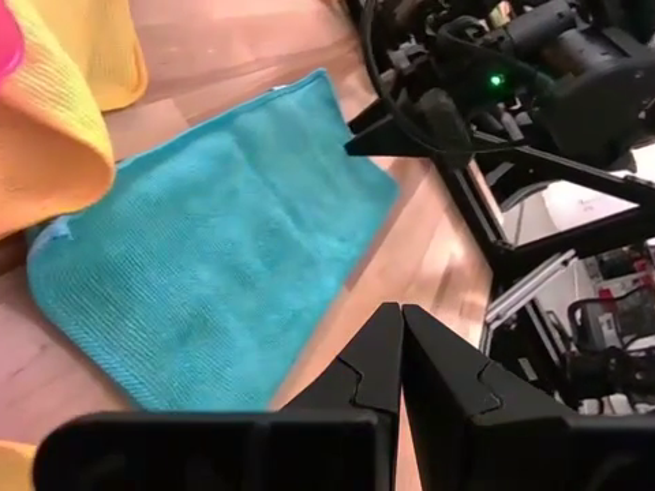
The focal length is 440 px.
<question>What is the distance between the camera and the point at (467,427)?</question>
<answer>~5.7cm</answer>
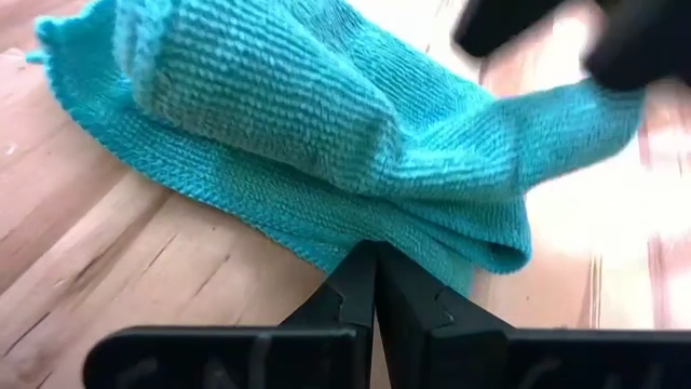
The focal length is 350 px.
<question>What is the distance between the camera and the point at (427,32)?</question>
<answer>~17.7cm</answer>
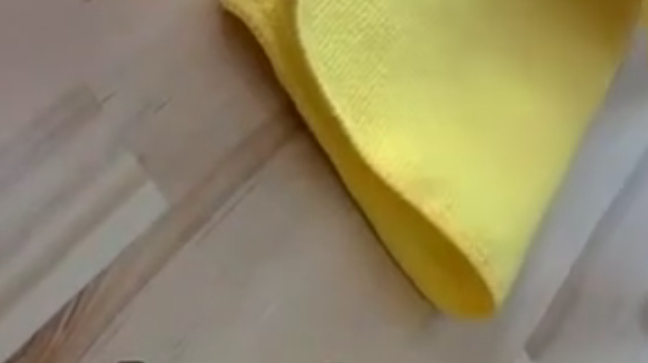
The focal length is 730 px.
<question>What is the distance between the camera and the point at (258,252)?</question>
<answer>~21.5cm</answer>
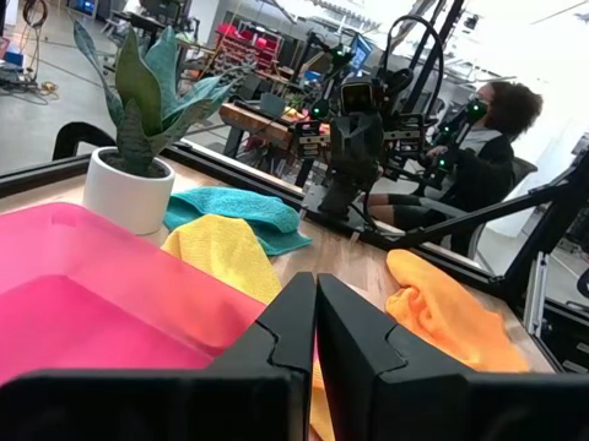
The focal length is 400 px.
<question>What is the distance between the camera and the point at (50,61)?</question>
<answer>~453.8cm</answer>
